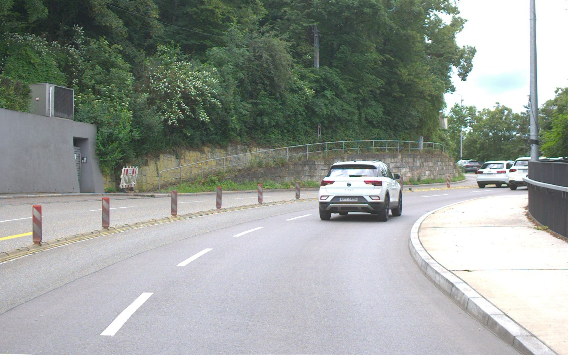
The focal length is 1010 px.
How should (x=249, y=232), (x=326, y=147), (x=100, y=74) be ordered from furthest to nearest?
(x=326, y=147) → (x=100, y=74) → (x=249, y=232)

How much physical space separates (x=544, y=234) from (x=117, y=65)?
96.3ft

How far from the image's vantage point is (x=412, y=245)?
62.9 ft

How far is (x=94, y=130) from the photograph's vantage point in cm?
4081

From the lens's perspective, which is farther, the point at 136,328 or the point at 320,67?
the point at 320,67

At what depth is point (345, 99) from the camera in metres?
59.7

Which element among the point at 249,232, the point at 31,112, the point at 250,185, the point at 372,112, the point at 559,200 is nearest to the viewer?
the point at 559,200

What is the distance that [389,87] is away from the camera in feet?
215

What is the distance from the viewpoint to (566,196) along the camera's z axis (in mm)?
18395

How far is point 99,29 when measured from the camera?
1984 inches

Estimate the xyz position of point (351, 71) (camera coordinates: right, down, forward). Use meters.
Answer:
(4.51, -6.68, 66.31)

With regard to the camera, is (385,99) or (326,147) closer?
(326,147)

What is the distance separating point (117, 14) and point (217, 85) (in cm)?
584

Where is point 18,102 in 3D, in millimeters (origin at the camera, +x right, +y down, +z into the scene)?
(-9652, -2606, 37086)

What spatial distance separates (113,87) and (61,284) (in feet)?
105

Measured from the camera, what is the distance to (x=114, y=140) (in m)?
41.4

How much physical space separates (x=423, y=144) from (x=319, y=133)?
53.9 ft

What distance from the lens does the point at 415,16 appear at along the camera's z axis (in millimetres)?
69213

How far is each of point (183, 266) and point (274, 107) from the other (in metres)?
38.7

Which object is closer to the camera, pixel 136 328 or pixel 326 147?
pixel 136 328

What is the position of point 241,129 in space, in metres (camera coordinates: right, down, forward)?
(-2.06, -2.22, 51.19)

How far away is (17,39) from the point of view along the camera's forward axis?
1695 inches

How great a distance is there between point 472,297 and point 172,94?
1395 inches
